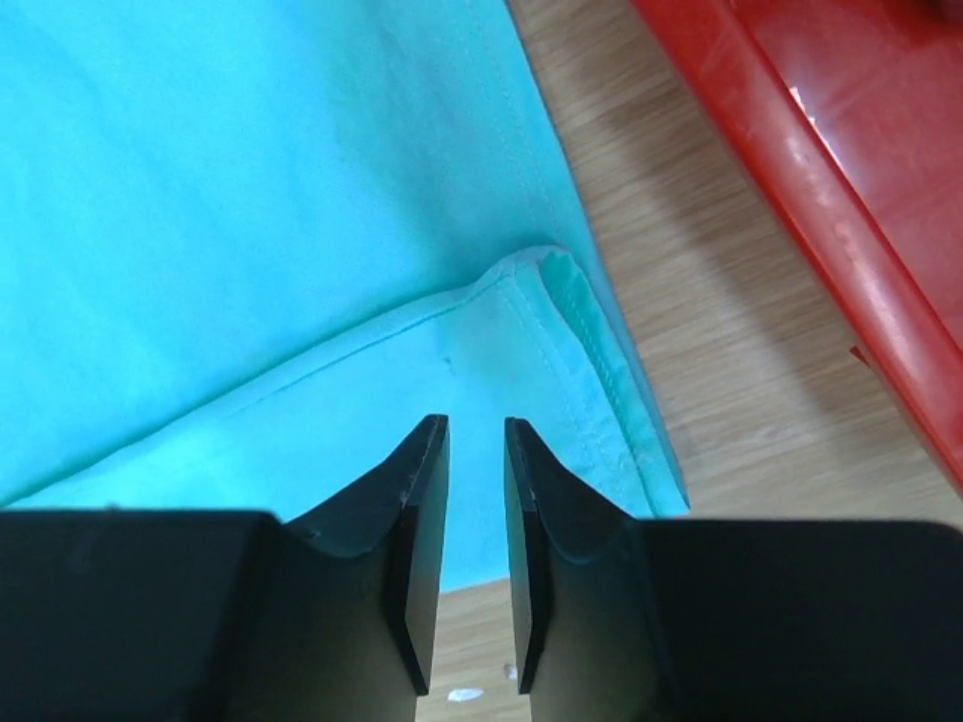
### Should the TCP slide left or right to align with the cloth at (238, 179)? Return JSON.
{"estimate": "left"}

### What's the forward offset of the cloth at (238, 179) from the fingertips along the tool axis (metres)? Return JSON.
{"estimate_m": 0.109}

